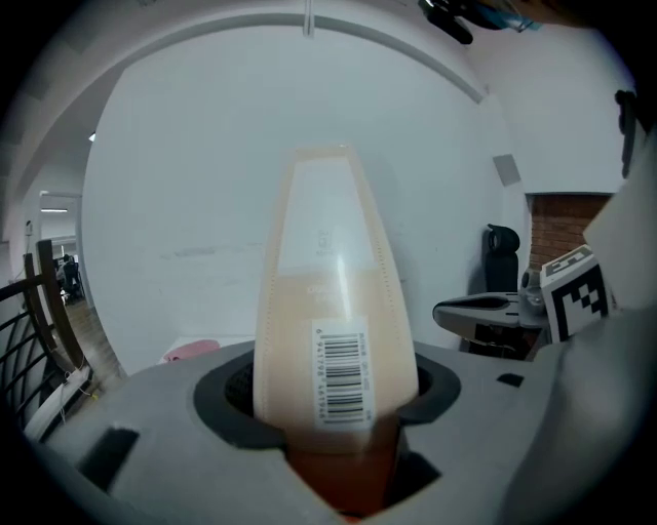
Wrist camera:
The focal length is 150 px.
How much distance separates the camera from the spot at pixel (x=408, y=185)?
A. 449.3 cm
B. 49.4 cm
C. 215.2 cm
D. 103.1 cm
B
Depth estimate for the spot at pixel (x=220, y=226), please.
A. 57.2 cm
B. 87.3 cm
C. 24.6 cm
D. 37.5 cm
D
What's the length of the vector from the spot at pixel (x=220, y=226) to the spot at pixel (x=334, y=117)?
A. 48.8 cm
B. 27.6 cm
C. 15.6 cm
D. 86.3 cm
A
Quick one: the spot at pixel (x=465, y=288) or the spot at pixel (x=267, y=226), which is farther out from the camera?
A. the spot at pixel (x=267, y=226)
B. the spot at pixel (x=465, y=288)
B
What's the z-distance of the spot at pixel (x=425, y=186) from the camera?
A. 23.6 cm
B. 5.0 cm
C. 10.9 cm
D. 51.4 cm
D
